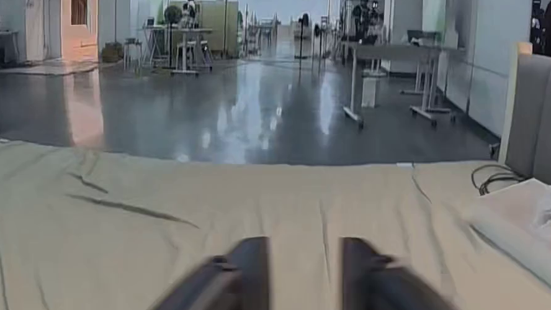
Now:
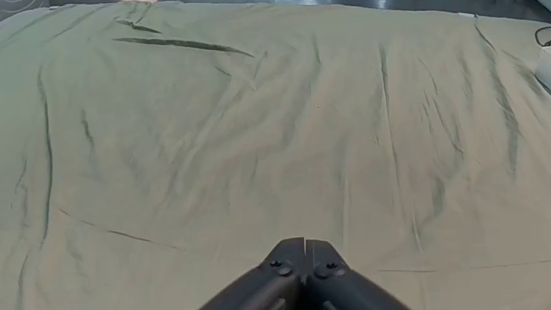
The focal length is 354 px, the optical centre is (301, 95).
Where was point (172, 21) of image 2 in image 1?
[121, 177]
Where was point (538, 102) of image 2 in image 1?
[475, 252]
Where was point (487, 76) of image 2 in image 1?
[424, 233]
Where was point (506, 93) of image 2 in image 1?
[443, 249]
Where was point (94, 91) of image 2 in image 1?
[47, 253]
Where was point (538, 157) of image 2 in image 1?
out of view
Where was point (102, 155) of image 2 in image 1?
out of view
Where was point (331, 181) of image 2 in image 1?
out of view
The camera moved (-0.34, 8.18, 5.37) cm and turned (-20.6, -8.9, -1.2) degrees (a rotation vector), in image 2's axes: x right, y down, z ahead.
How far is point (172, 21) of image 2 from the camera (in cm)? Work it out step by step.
In image 1: (121, 177)
Lens distortion: too large to triangulate
Estimated depth ≈ 87.0 cm
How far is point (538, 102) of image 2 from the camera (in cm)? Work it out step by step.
In image 1: (475, 252)
Lens distortion: too large to triangulate
Estimated depth ≈ 54.2 cm
